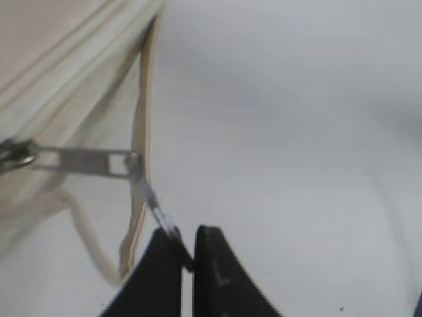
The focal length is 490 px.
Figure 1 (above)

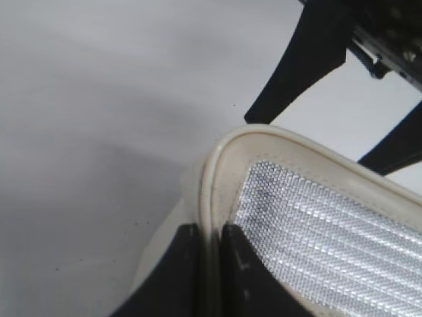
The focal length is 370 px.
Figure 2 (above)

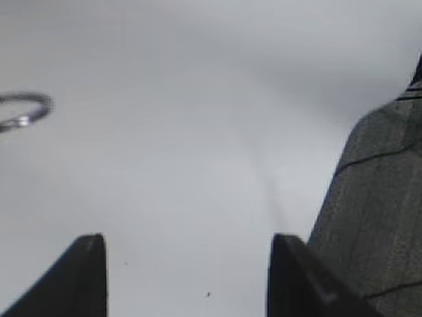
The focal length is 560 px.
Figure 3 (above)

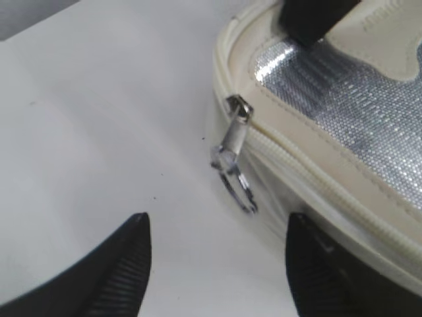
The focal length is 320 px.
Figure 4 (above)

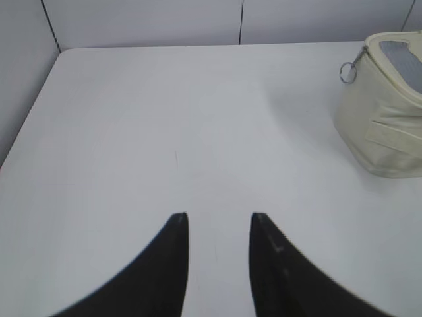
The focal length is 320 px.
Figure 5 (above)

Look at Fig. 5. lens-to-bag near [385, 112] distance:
0.389 m
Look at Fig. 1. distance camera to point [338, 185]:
0.282 m
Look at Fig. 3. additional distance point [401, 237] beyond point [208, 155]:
1.054 m
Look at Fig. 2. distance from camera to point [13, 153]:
0.244 m
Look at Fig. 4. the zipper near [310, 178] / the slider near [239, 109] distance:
0.033 m
